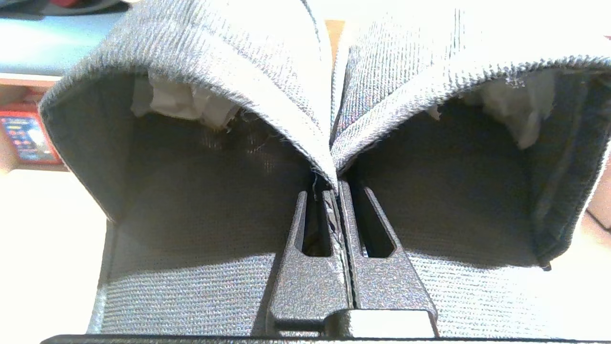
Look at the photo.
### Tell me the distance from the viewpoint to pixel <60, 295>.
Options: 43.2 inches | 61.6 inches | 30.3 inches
30.3 inches

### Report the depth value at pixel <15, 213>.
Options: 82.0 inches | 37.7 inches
37.7 inches

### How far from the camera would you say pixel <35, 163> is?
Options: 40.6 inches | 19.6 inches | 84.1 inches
40.6 inches

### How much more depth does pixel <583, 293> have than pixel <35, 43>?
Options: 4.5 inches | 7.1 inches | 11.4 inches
4.5 inches

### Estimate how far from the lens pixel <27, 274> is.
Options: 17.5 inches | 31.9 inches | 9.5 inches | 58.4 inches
31.9 inches

